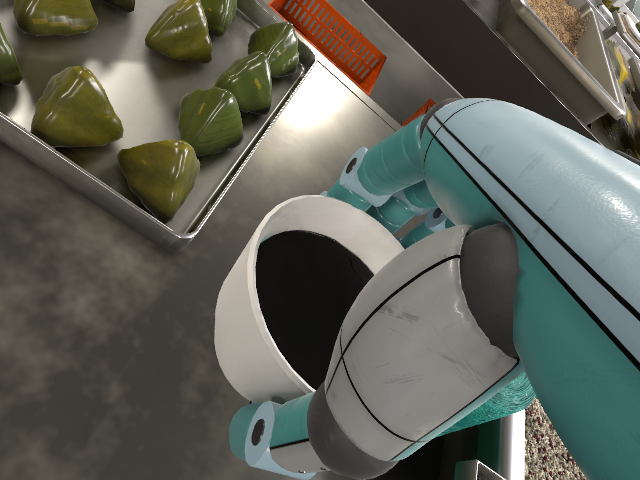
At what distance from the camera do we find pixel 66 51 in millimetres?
460

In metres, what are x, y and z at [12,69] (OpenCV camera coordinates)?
(-0.264, -0.146, 0.394)

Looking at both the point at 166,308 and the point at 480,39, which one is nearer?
the point at 166,308

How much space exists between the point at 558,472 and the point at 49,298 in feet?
2.055

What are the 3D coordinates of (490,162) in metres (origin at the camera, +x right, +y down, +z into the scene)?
(0.037, -0.017, 0.099)

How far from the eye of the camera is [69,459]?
316 mm

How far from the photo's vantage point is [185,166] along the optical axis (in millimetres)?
410

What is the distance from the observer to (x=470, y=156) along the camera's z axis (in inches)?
4.16

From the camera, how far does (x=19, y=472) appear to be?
0.298m

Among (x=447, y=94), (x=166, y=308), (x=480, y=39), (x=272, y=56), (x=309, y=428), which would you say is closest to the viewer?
(x=309, y=428)

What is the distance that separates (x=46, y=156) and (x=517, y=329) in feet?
1.330

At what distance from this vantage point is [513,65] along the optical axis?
141.2cm

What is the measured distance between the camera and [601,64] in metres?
1.694

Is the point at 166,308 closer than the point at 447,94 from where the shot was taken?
Yes

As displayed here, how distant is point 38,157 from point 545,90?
1.464m

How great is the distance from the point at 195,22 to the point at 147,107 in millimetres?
117

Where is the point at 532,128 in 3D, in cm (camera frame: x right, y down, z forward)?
(4.6, -2.4, 10.0)

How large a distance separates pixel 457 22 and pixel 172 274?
1.298 metres

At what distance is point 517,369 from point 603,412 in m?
0.028

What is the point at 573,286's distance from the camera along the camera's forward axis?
0.068 meters

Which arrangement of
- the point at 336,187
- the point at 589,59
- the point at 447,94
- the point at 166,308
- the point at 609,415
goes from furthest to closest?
the point at 447,94
the point at 589,59
the point at 166,308
the point at 336,187
the point at 609,415

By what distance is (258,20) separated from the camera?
0.659 meters

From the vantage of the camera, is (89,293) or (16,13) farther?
(16,13)
